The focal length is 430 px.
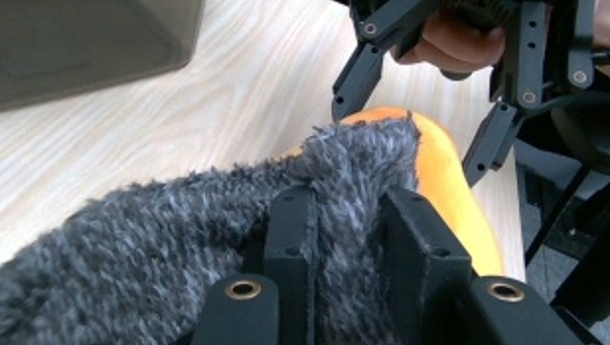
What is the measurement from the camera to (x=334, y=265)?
9.6 cm

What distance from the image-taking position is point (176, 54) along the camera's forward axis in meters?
0.312

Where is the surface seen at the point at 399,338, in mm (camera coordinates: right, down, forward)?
(20, 34, 87)

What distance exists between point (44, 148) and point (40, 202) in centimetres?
3.9

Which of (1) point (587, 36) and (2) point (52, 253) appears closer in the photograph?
(2) point (52, 253)

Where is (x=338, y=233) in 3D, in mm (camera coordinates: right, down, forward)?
(8, 14, 99)

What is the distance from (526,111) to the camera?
0.169 m

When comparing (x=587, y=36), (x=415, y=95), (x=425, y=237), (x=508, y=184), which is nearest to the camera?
(x=425, y=237)

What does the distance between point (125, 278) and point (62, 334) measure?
0.018 m

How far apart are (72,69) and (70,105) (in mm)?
23

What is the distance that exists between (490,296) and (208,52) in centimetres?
32.3

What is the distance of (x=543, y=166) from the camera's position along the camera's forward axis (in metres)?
1.485

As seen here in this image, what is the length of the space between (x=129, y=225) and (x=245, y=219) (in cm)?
2.8

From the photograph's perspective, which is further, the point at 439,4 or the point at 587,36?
the point at 439,4

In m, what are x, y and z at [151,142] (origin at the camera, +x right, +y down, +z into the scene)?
(-0.095, -0.018, 0.267)

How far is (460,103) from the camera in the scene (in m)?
0.400

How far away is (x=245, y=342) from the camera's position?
5.8cm

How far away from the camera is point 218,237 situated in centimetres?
10.6

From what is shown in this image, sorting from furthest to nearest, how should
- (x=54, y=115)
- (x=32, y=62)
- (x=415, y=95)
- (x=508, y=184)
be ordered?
1. (x=415, y=95)
2. (x=508, y=184)
3. (x=54, y=115)
4. (x=32, y=62)

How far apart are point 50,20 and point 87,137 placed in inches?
2.57

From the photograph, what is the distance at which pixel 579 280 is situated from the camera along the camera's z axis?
474mm

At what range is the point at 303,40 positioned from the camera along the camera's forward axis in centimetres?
40.2

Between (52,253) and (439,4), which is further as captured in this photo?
(439,4)
